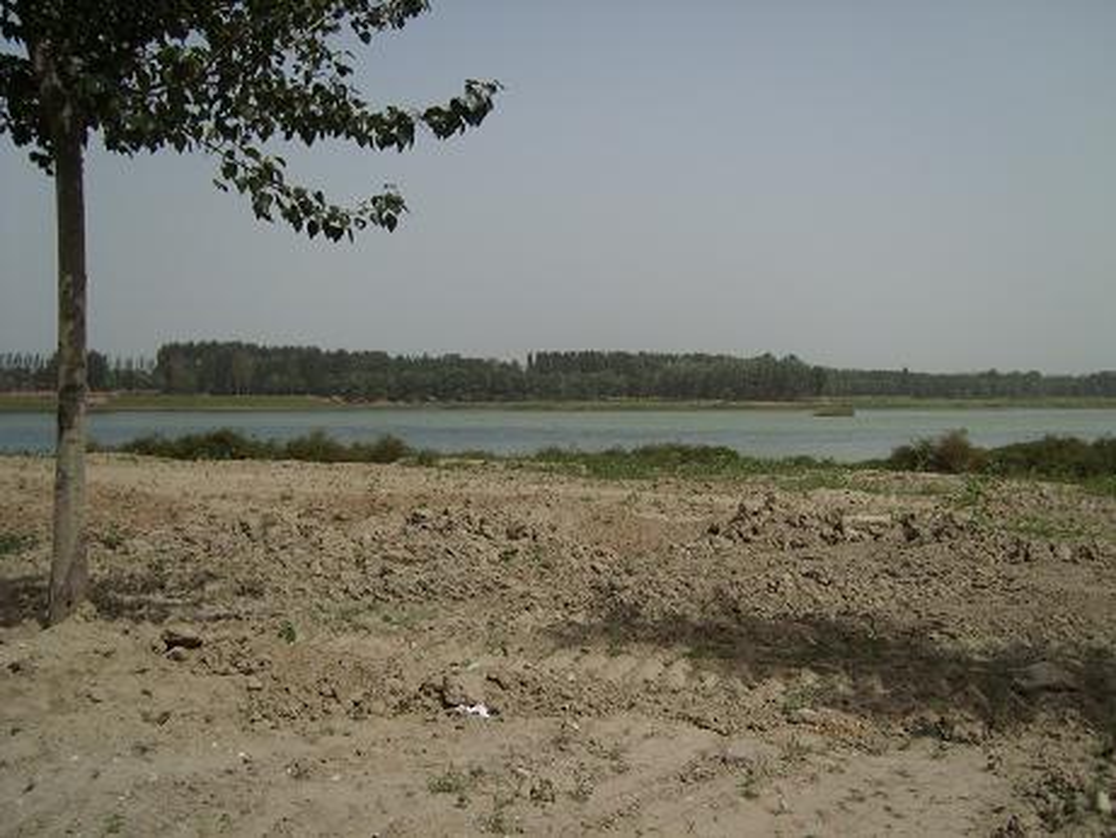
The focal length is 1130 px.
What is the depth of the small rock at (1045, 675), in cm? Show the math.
Endpoints: (1014, 679), (1074, 676)
True size ≈ 32.8 cm
Size in pixels = sqrt((1074 - 1014)^2 + (679 - 676)^2) = 60 px
Distance from the camera = focal length * true size / size in pixels = 1130 * 32.8 / 60 = 617.7 cm
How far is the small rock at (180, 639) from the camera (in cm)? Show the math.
Endpoints: (161, 637), (203, 638)
True size ≈ 27.5 cm
Size in pixels = sqrt((203 - 161)^2 + (638 - 637)^2) = 42 px
Distance from the camera = focal length * true size / size in pixels = 1130 * 27.5 / 42 = 739.9 cm
